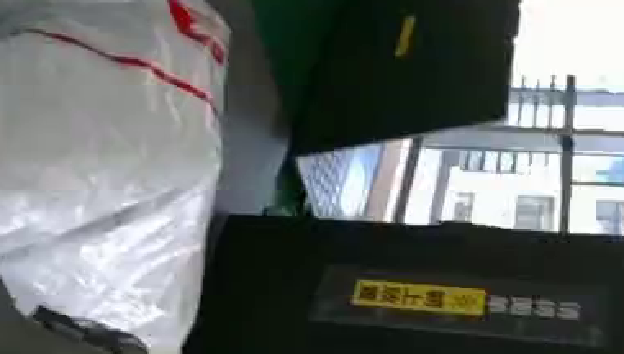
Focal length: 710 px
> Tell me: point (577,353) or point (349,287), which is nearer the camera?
Depth-wise, of point (577,353) and point (349,287), the nearer is point (577,353).
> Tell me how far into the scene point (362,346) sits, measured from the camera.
Along the camera's viewing axis, point (362,346) is 48.1cm out.
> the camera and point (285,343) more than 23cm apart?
Yes
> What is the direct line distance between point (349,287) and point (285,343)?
The actual distance between point (349,287) and point (285,343) is close to 6.1cm.
